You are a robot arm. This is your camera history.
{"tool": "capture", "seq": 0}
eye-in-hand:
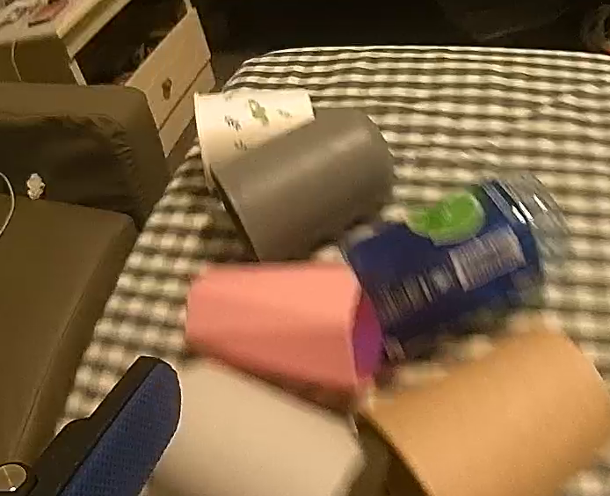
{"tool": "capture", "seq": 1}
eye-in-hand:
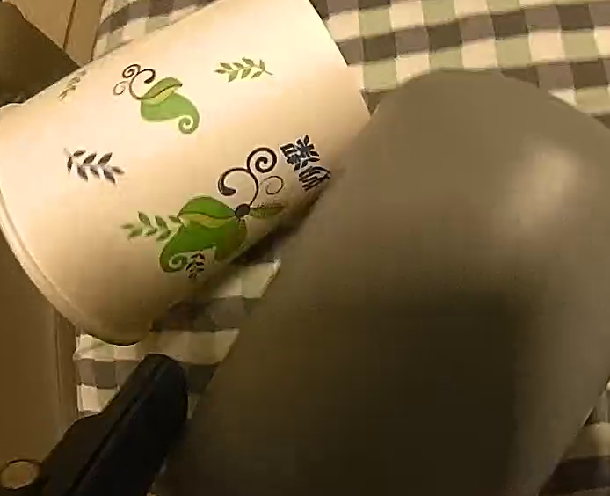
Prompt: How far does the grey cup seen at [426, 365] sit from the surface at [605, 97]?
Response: 3.9 inches

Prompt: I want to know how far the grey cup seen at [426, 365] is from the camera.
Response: 3.1 inches

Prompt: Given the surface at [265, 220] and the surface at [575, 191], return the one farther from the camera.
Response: The surface at [265, 220]

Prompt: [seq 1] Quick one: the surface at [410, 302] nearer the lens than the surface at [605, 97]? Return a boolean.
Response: True

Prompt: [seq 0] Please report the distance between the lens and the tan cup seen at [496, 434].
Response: 7.0 inches

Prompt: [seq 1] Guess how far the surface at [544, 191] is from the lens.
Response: 3.0 inches

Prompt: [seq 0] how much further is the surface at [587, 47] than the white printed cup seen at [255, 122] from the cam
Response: 33.0 inches

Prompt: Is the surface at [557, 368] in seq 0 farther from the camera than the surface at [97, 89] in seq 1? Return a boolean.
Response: True

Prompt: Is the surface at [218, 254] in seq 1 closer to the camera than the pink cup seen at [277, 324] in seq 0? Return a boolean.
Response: True

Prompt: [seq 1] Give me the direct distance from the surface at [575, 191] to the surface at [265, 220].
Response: 2.8 inches

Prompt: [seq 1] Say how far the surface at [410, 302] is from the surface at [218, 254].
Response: 2.2 inches

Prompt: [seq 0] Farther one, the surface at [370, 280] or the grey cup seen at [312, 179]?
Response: The grey cup seen at [312, 179]

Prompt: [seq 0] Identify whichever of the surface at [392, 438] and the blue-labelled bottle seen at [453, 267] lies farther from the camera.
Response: The blue-labelled bottle seen at [453, 267]

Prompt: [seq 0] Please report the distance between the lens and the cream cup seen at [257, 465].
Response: 8.0 inches

